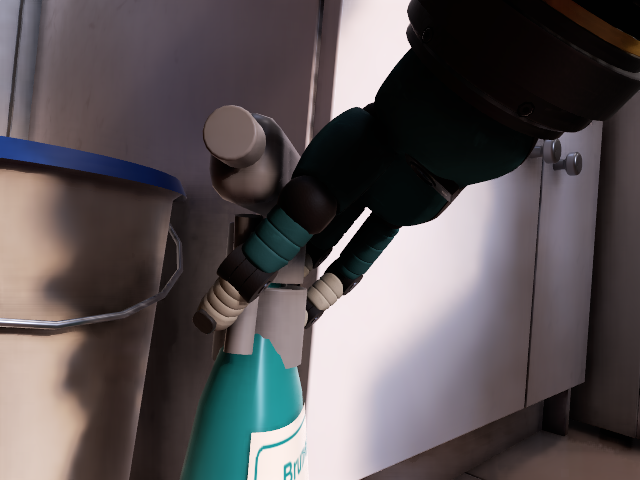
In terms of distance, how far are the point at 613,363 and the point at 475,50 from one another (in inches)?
28.06

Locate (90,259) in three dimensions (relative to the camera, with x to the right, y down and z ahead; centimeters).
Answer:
(-11.6, 1.0, 25.2)

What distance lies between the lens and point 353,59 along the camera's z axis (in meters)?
0.304

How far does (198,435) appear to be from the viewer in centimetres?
17.4

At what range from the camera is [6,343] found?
0.749 ft

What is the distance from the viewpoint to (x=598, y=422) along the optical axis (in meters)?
0.694

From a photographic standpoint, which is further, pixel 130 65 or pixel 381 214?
pixel 130 65

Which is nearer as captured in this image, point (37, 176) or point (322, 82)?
point (37, 176)

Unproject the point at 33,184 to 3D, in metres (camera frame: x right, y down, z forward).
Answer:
(-0.131, -0.025, 0.229)

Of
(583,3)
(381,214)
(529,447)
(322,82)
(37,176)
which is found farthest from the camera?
(529,447)

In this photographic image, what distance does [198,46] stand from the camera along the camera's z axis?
0.394 metres

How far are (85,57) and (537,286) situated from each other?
0.556 meters

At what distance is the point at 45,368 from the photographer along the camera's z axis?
240 mm

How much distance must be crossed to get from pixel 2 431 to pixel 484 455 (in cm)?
50.5

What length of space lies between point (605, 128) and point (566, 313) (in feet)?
0.954

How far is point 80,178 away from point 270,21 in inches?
6.70

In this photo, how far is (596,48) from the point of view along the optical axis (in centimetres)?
10.9

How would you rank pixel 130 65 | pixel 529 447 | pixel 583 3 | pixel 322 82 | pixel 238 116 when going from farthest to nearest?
pixel 529 447 → pixel 130 65 → pixel 322 82 → pixel 238 116 → pixel 583 3

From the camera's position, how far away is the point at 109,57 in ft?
1.669

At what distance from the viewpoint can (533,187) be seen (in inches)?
20.53

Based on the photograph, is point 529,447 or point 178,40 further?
point 529,447

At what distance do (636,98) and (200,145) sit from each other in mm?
625

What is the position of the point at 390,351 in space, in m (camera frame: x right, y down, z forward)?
(0.049, 0.077, 0.345)
